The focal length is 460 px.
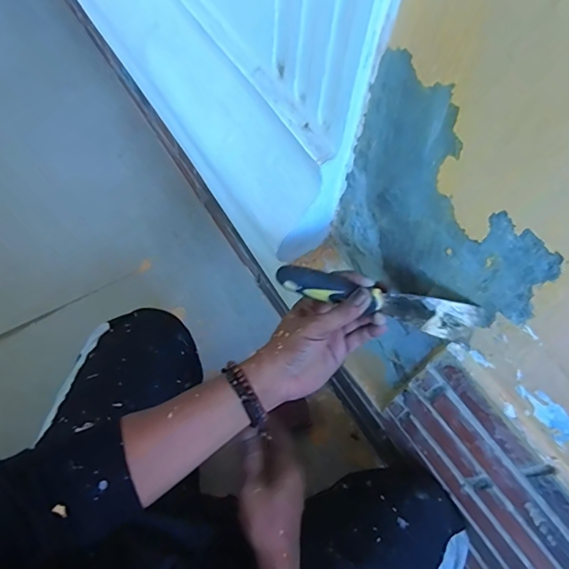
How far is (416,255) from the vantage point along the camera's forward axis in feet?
1.498

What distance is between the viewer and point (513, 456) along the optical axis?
444 millimetres

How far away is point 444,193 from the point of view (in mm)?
383

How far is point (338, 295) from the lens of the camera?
0.451 metres

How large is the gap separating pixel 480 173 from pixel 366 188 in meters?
0.154

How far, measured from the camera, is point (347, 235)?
0.568 meters

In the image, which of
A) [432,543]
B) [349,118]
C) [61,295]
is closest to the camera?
[349,118]

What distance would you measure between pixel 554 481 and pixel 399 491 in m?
0.219

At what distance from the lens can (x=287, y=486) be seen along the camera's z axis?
1.525 ft

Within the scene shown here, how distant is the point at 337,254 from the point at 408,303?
0.611 ft

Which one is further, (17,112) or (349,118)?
(17,112)

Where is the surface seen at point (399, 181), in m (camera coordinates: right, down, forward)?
(0.109, -0.098, 0.432)

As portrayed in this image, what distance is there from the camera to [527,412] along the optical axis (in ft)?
1.365

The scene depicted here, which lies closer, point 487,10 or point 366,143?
point 487,10

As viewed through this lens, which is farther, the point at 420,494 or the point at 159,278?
the point at 159,278

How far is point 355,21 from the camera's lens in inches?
14.62

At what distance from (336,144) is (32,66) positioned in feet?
4.118

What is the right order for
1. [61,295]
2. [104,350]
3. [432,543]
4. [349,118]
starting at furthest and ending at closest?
[61,295] → [104,350] → [432,543] → [349,118]

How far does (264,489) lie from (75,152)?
97.9 cm

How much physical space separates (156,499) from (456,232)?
1.161 ft

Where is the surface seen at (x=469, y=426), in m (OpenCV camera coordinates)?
(0.199, 0.152, 0.491)

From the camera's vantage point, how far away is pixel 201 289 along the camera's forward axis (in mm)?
923

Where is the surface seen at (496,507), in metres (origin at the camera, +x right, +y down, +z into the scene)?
(0.245, 0.257, 0.527)
